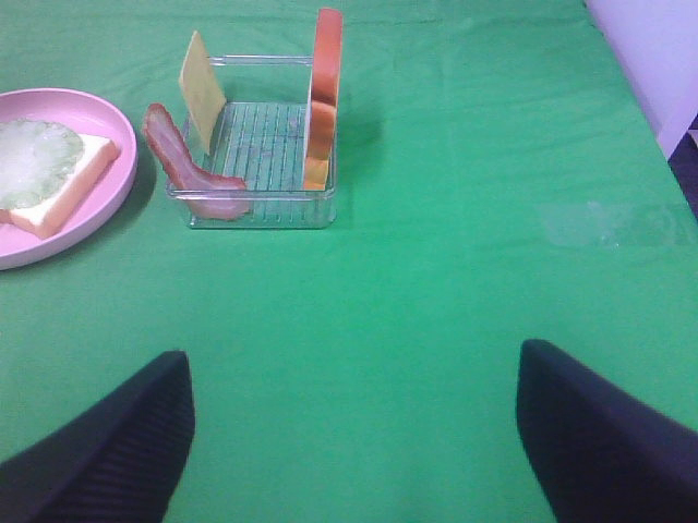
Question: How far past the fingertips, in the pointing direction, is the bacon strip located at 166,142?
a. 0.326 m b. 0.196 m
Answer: a

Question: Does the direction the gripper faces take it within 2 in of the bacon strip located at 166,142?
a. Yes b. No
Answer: b

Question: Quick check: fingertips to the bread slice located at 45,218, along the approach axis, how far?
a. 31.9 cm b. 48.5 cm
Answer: a

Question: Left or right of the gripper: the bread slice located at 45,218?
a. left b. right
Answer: a

